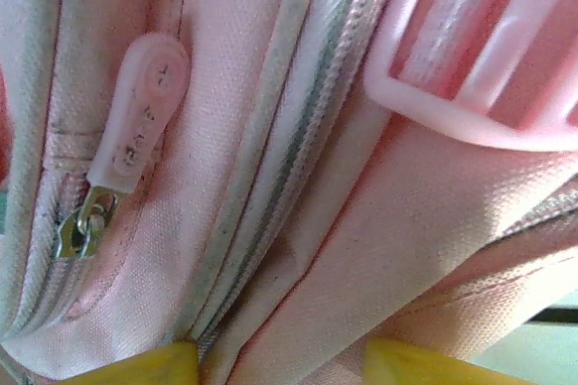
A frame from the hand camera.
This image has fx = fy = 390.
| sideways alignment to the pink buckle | 1.3 inches to the right |
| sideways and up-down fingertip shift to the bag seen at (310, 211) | 0.2 inches to the right and 1.5 inches up |
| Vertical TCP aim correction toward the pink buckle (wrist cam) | up |
